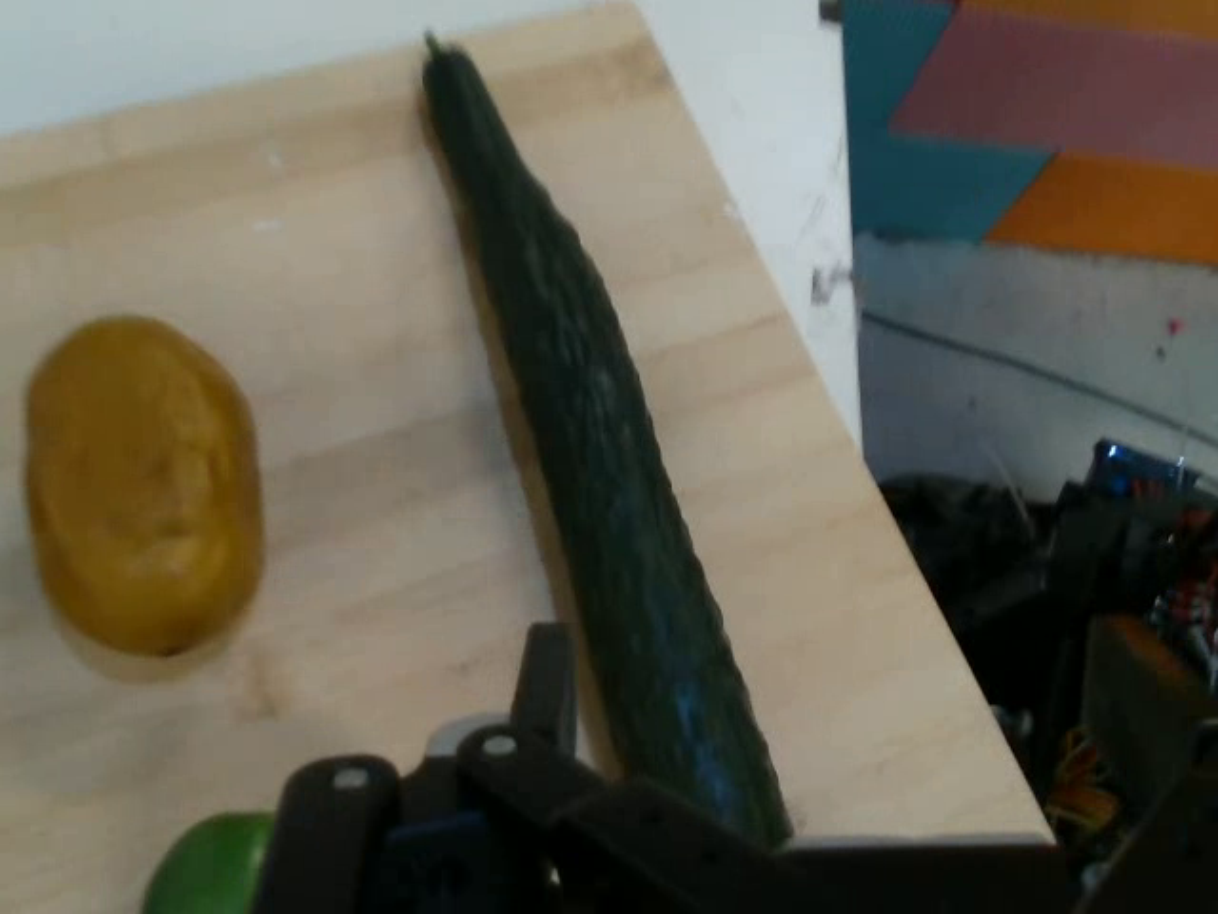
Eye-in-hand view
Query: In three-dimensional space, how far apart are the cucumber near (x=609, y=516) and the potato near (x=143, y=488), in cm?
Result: Approximately 11.9 centimetres.
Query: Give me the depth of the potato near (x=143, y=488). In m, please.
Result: Approximately 0.282 metres.
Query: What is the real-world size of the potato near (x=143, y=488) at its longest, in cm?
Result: About 8.9 centimetres, I think.
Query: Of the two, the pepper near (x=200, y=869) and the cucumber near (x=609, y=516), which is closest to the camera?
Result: The pepper, it seems.
